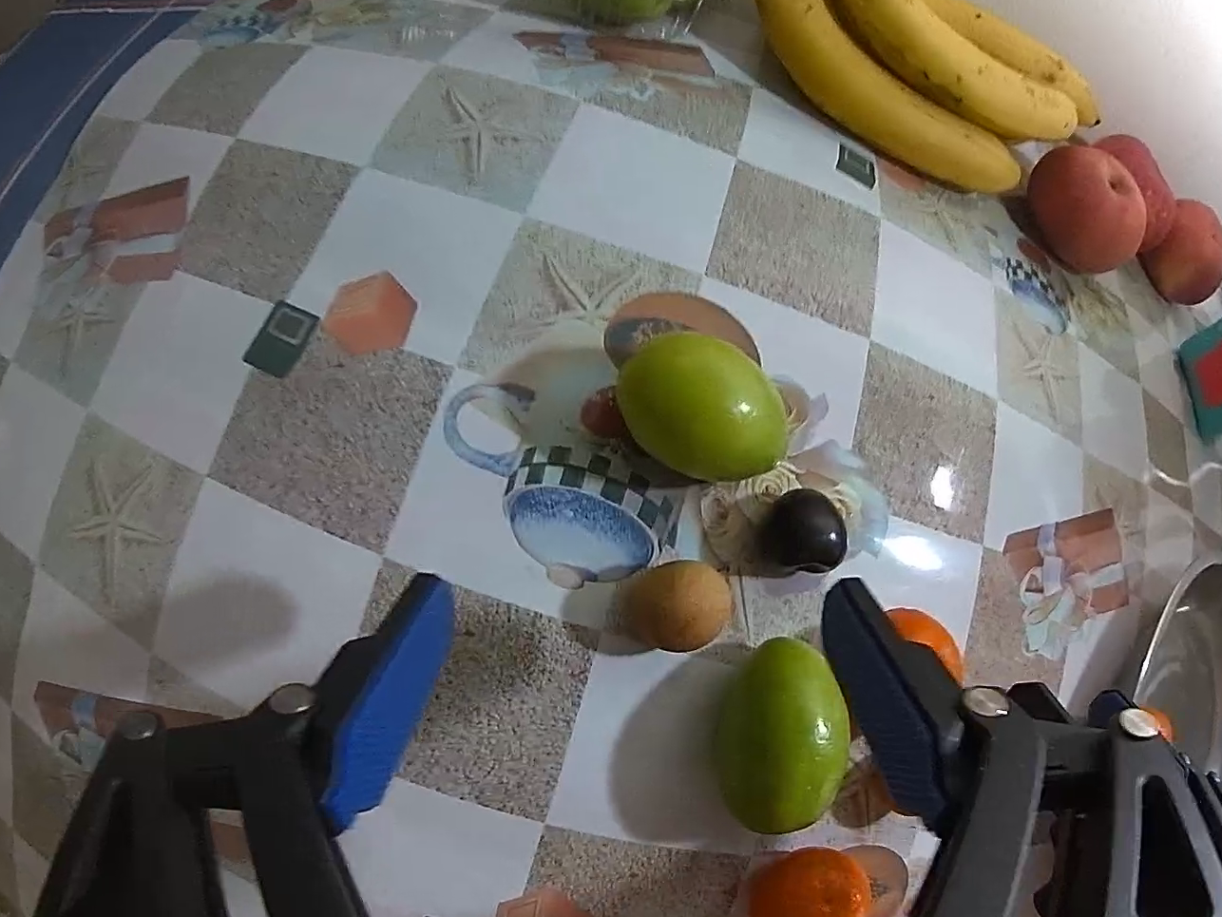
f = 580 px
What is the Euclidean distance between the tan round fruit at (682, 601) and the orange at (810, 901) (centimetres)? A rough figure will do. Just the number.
10
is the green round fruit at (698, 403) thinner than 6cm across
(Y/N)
Y
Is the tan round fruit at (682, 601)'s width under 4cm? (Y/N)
Y
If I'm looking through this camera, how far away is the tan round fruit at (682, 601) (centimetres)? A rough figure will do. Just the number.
15
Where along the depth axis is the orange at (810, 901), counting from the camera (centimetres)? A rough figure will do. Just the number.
12
